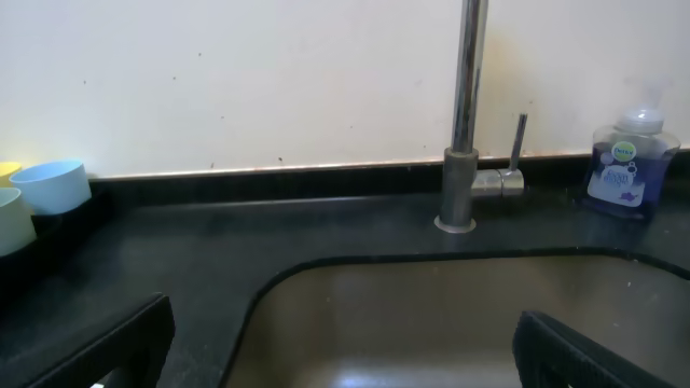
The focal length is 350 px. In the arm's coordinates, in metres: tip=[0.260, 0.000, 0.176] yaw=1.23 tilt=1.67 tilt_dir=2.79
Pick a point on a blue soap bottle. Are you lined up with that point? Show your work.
Blue soap bottle: at (632, 162)
Spot straight below the gripper: below the image
Offset right in the image ≈ 0.267 m
Offset up in the image ≈ 0.274 m
Image right, in the arm's axes = (cos(yaw), sin(yaw)) = (cos(1.23), sin(1.23)) = (0.334, 0.942)
Image up, in the arm's axes = (-sin(yaw), cos(yaw)) = (-0.942, 0.334)
Move = offset right × image right + offset up × image up = 0.267 × (0.334, 0.942) + 0.274 × (-0.942, 0.334) = (-0.169, 0.343) m
New position = tip + move = (0.260, 0.000) + (-0.169, 0.343) = (0.091, 0.343) m
Distance to move = √((-0.169)² + 0.343²) = 0.382 m
Lined up (within 0.02 m)? 0.382 ≥ 0.02, so no
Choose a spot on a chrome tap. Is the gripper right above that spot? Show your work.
Chrome tap: at (465, 108)
Spot straight below the gripper: below the image
Offset right in the image ≈ 0.100 m
Offset up in the image ≈ 0.291 m
Image right, in the arm's axes = (cos(yaw), sin(yaw)) = (cos(1.23), sin(1.23)) = (0.334, 0.942)
Image up, in the arm's axes = (-sin(yaw), cos(yaw)) = (-0.942, 0.334)
Move = offset right × image right + offset up × image up = 0.100 × (0.334, 0.942) + 0.291 × (-0.942, 0.334) = (-0.241, 0.191) m
New position = tip + move = (0.260, 0.000) + (-0.241, 0.191) = (0.019, 0.191) m
Distance to move = √((-0.241)² + 0.191²) = 0.308 m
Lined up (within 0.02 m)? 0.308 ≥ 0.02, so no
